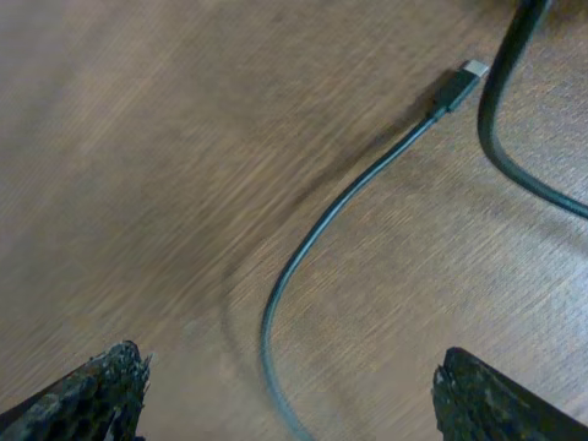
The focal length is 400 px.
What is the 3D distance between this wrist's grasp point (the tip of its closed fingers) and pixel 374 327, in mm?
115

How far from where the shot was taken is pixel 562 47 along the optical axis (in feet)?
0.59

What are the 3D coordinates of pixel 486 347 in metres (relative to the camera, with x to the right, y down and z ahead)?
(0.093, 0.061, 0.191)

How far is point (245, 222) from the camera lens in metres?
0.21

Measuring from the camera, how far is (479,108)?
18.7cm

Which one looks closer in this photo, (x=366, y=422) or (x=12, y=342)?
(x=366, y=422)

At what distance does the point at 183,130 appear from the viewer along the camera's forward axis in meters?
0.21

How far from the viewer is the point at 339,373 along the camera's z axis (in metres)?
0.20

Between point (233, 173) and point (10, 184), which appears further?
point (10, 184)

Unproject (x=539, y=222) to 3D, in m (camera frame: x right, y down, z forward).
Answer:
(0.115, 0.001, 0.185)

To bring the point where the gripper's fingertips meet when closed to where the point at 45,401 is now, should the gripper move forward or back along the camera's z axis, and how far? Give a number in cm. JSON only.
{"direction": "back", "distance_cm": 3.1}

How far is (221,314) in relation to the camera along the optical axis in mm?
216

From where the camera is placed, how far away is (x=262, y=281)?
0.21 m

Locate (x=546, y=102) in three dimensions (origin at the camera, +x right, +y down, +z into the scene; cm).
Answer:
(11.7, -5.5, 18.2)

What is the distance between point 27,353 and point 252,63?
0.718 ft

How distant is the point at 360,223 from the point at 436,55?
0.09 meters

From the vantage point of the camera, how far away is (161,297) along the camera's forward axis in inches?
8.74

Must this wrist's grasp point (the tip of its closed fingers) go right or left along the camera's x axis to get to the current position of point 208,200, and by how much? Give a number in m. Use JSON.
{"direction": "left", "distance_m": 0.046}

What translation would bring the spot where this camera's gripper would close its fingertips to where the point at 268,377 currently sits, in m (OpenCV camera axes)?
(-0.013, 0.050, 0.118)

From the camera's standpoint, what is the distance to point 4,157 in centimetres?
23.7

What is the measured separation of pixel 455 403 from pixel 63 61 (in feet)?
0.84

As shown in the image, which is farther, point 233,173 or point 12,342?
point 12,342

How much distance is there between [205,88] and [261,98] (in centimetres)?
3.2

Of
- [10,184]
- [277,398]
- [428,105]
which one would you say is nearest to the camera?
[428,105]

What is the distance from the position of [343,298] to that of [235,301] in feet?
0.19

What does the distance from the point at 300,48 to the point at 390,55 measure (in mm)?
45

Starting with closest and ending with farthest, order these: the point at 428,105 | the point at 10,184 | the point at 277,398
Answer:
the point at 428,105, the point at 277,398, the point at 10,184
